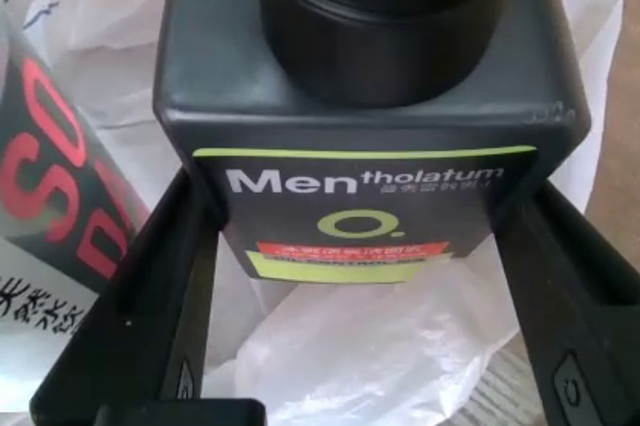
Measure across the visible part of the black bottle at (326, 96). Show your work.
Real span ≈ 6.3 cm
Opposite edges: (155, 96), (582, 96)
Apparent span = 582 − 155 = 427 px
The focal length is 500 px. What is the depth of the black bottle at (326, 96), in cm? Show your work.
Depth = focal length × real span ÷ apparent span = 500 × 6.3 ÷ 427 = 7.4 cm
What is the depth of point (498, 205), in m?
0.097
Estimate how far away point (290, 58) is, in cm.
6.8
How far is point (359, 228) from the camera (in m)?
0.107
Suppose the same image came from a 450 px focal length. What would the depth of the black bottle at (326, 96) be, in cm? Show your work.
Depth = focal length × real span ÷ apparent span = 450 × 6.3 ÷ 427 = 6.6 cm
